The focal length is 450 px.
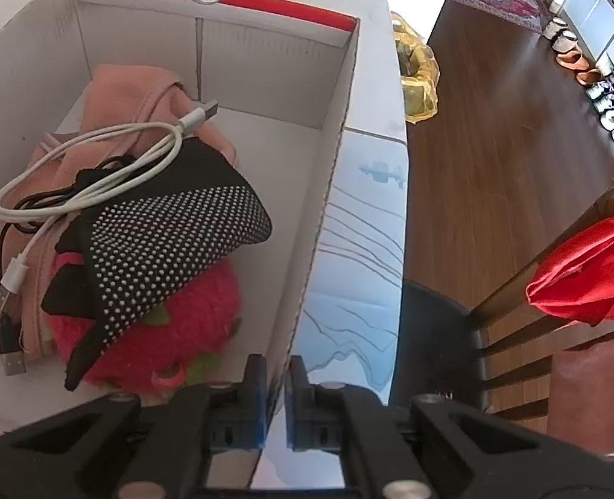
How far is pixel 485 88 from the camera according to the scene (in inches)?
66.28

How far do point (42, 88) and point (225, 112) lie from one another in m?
0.143

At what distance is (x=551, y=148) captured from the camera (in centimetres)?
159.9

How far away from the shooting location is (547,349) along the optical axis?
1017 mm

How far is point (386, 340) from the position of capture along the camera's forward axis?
0.272 m

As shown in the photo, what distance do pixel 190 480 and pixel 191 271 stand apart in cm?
13.3

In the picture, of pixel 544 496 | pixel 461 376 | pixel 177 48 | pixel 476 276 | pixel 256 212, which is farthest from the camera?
pixel 476 276

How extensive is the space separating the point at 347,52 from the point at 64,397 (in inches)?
10.66

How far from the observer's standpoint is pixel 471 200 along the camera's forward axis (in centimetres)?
134.8

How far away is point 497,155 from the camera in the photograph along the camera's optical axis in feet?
4.873

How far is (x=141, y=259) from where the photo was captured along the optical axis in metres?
0.175

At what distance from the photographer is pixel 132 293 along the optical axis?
6.48 inches

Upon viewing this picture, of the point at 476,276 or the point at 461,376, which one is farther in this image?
the point at 476,276

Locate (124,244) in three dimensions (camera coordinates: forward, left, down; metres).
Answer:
(0.176, 0.076, -0.002)

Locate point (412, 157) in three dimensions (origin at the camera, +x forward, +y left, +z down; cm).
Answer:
(139.0, -34.1, -29.5)

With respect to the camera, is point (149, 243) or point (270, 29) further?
point (270, 29)

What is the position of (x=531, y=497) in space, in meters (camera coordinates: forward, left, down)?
(0.052, -0.033, 0.035)

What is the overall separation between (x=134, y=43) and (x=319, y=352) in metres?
0.254

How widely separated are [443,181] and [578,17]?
6.212ft

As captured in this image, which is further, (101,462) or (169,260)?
(169,260)

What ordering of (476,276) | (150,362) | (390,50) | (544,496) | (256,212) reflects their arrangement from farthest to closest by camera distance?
(476,276)
(390,50)
(256,212)
(150,362)
(544,496)

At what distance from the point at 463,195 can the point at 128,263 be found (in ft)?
4.343

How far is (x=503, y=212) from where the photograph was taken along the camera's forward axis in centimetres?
135.4
